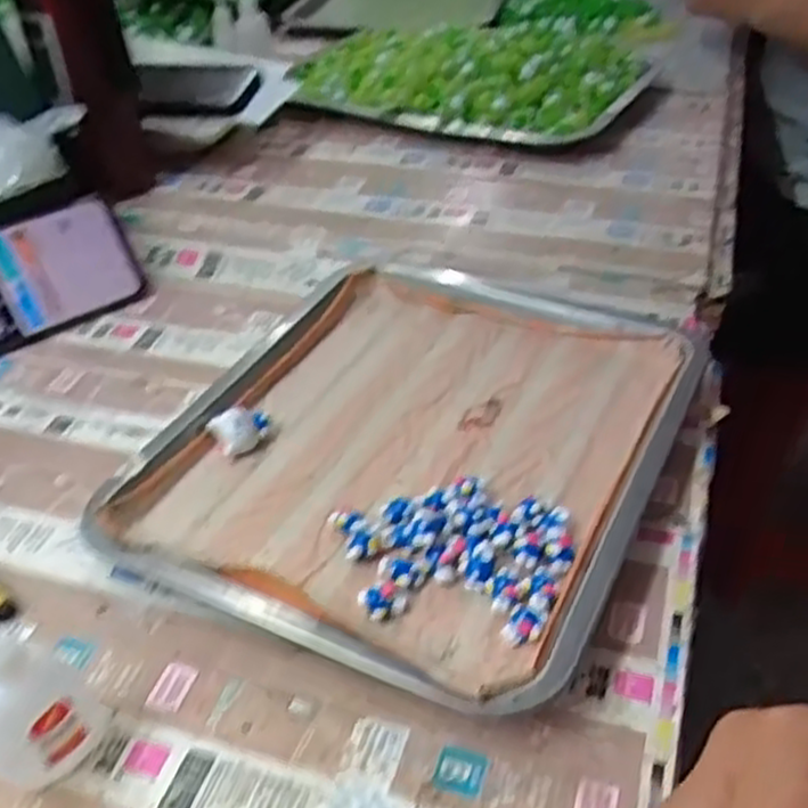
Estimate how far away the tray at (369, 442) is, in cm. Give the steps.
Edges: (104, 484), (571, 682)
Actual size ≈ 29.5 cm
Size in pixels = √((571 − 104)² + (682 − 484)²) = 507 px
Focal length ≈ 860 px
Depth = focal length × actual size ÷ size in pixels = 860 × 29.5 ÷ 507 = 50.0 cm
